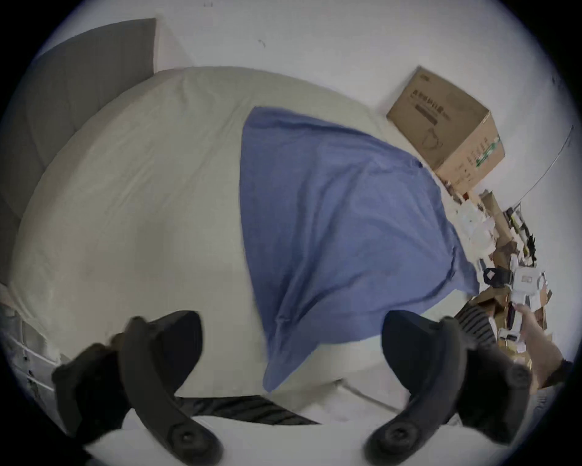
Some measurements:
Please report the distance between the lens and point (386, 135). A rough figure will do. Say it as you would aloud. sixty centimetres
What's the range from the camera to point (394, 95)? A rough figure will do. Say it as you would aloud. eighty centimetres
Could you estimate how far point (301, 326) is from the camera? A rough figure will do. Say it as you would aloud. sixteen centimetres
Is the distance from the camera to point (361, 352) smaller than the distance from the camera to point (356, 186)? yes
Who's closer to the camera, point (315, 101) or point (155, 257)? point (155, 257)
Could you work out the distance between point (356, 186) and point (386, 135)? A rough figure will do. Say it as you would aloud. fifty-five centimetres
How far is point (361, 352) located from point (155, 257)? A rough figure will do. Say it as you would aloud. twenty-six centimetres
